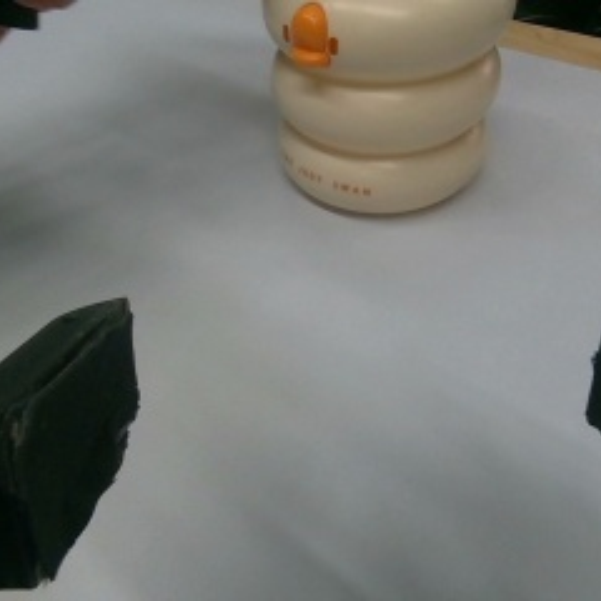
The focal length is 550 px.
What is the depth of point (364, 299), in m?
0.224
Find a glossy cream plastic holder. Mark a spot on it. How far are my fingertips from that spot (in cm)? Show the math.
Where the fingertips would meet: pixel (350, 332), depth ≈ 11.2 cm
Glossy cream plastic holder: pixel (386, 63), depth ≈ 20.0 cm
Forward = object depth - fingertip depth = 20.0 - 11.2 = 8.8 cm
Right of the fingertips ≈ 2.1 cm
Down from the fingertips ≈ -9.4 cm
Distance = √(forward² + right² + down²) = √(8.8² + 2.1² + (-9.4)²) = 13.0 cm
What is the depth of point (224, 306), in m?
0.227
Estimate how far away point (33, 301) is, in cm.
23.6
